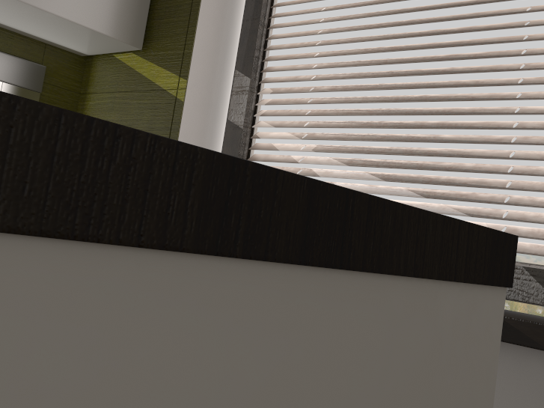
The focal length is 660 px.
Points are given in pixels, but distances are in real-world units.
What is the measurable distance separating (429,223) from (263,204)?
0.20 meters

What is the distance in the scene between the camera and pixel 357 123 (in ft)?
5.97

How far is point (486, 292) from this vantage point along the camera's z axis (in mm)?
637

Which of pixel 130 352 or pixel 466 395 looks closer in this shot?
pixel 130 352

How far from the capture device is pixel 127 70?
218 centimetres

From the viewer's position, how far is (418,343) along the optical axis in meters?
0.54

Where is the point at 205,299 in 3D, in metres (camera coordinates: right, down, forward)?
(-0.03, 0.05, 0.35)

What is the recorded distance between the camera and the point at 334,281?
44cm

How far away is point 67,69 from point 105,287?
2.16 metres

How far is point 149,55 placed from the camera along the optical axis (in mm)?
2122

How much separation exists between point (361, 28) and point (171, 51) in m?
0.60

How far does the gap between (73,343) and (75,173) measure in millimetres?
75

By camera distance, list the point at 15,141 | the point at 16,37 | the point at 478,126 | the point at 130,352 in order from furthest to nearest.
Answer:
the point at 16,37 > the point at 478,126 > the point at 130,352 > the point at 15,141

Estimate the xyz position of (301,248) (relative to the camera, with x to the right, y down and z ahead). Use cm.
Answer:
(2, 3, 40)

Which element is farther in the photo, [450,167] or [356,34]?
[356,34]

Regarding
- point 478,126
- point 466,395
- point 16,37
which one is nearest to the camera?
point 466,395

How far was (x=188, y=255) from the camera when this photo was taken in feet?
1.11

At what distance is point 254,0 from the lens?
208 centimetres

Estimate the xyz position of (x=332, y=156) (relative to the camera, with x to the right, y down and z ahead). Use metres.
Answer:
(0.97, -0.77, 10.63)

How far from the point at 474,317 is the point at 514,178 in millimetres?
11299

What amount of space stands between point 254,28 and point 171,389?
1.84m

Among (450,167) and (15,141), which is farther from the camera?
(450,167)

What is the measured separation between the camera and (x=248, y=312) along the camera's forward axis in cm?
38
